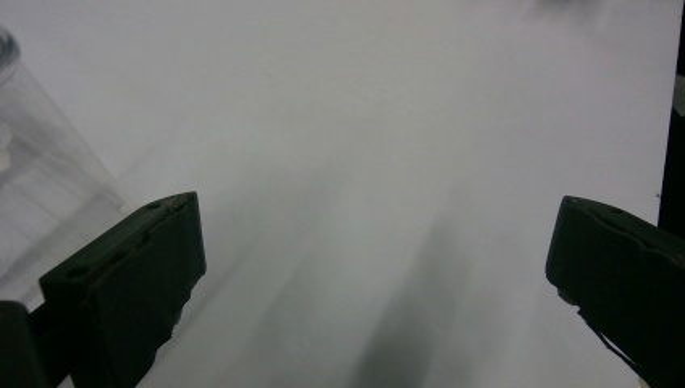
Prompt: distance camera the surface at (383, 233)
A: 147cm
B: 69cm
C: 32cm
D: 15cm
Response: D

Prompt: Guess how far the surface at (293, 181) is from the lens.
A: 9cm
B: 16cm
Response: B

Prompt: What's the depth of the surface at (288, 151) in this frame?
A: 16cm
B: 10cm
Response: A

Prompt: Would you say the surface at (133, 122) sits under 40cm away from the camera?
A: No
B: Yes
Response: B

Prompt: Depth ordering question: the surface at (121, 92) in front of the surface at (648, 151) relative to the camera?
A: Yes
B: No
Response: A

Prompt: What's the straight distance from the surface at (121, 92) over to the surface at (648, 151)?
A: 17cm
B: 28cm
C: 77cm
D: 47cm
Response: B

